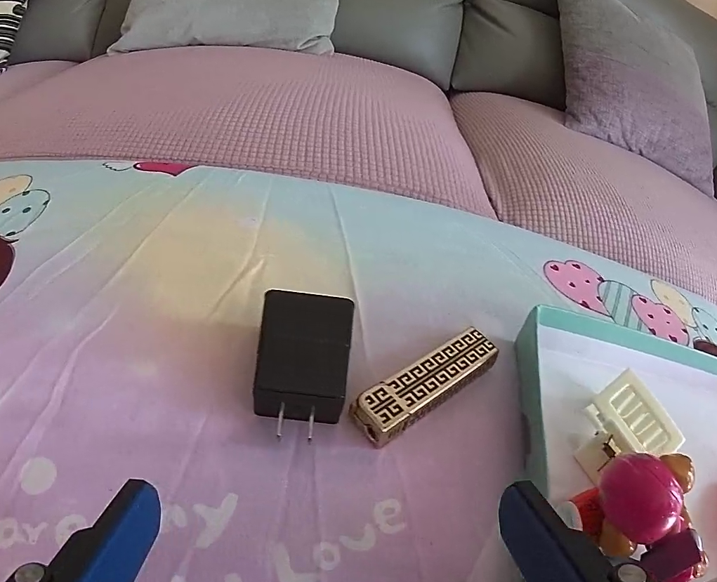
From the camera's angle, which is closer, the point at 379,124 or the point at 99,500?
the point at 99,500

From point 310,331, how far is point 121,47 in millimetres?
743

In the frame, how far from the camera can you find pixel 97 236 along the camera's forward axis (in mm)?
240

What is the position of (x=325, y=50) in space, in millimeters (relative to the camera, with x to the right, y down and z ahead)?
(-48, -418, 659)

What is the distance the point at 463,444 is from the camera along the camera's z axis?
18.3cm

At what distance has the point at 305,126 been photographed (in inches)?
16.53

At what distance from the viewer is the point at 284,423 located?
0.176 m

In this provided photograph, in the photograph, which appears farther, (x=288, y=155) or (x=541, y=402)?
(x=288, y=155)

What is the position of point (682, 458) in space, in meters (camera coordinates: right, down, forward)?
(0.131, 0.058, 0.126)

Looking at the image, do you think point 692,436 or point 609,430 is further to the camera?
point 692,436

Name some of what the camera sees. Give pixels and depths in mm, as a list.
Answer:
- cartoon-print cloth [119, 374]: 176 mm
- black plug adapter [305, 360]: 174 mm
- gold patterned lighter [428, 385]: 187 mm

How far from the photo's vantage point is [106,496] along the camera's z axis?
0.135 metres

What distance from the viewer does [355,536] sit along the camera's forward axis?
0.145m

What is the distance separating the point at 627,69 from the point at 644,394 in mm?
743

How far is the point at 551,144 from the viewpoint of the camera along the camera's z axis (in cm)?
54.3

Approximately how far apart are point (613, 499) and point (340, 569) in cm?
10.7

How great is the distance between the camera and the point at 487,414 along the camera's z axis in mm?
197

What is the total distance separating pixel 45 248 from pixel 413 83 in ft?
2.058
